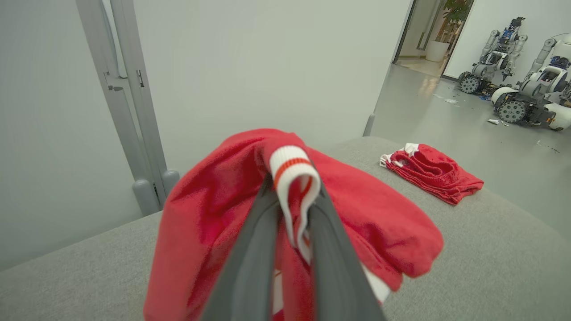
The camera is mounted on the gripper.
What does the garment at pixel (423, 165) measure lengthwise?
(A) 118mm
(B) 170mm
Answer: (B) 170mm
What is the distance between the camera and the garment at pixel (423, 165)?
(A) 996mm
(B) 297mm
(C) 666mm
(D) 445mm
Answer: (D) 445mm
